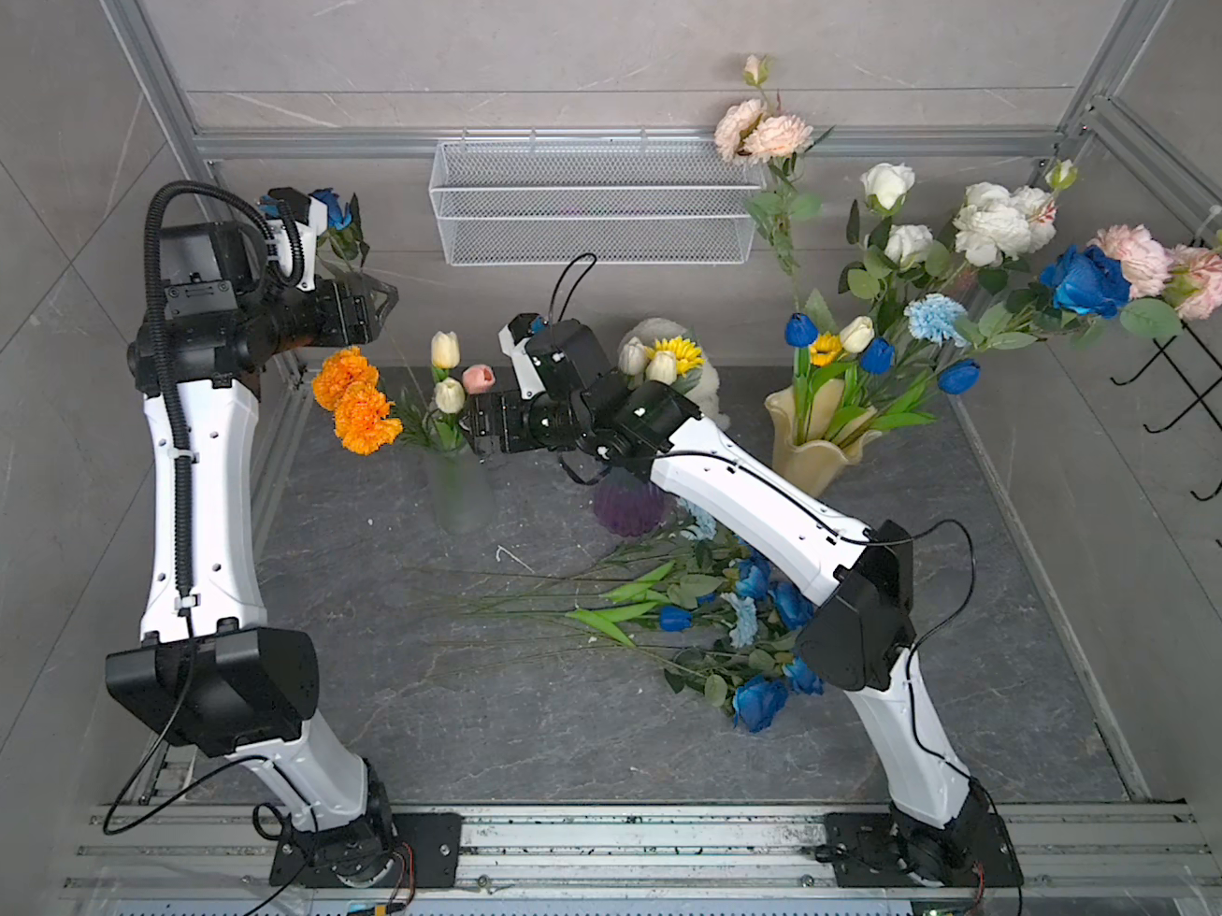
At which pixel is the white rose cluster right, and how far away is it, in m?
(995, 222), 0.730 m
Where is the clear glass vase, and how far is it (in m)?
(465, 493), 1.044 m
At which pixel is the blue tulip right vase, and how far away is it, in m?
(961, 378), 0.755 m
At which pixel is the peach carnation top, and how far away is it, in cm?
(743, 133), 82.3 cm
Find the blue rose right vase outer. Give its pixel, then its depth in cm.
(1083, 279), 61.0 cm
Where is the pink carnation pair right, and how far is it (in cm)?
(1197, 282), 66.4 cm
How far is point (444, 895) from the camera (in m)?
0.731
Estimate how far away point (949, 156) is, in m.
0.969
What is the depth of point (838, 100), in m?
0.906
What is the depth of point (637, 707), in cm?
85.2
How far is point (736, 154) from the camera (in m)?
0.864
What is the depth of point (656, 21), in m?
0.827
